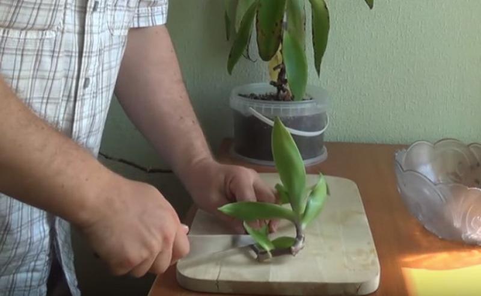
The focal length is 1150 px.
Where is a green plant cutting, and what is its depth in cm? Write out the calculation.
Pixel: (290, 200)
Endpoints: (269, 258), (290, 134)
Span in the image = sqrt((290 - 269)^2 + (258 - 134)^2) = 126 px
True span: about 17.3 cm
Depth = focal length * true span / span in the image = 1150 * 17.3 / 126 = 157.9 cm
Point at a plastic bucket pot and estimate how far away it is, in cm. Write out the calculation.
Pixel: (290, 115)
Endpoints: (234, 121), (327, 125)
Span in the image = sqrt((327 - 234)^2 + (125 - 121)^2) = 93 px
True span: about 15.9 cm
Depth = focal length * true span / span in the image = 1150 * 15.9 / 93 = 196.6 cm
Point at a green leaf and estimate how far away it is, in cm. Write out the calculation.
Pixel: (288, 165)
Endpoints: (276, 117), (300, 214)
Span in the image = sqrt((300 - 276)^2 + (214 - 117)^2) = 100 px
True span: about 13.9 cm
Depth = focal length * true span / span in the image = 1150 * 13.9 / 100 = 159.8 cm
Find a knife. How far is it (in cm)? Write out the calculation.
Pixel: (216, 243)
Endpoints: (190, 246), (253, 239)
Span in the image = sqrt((253 - 190)^2 + (246 - 239)^2) = 63 px
True span: about 8.6 cm
Depth = focal length * true span / span in the image = 1150 * 8.6 / 63 = 157.0 cm
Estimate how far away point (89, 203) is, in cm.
140.2
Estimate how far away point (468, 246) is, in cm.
164.6
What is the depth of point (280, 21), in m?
1.83
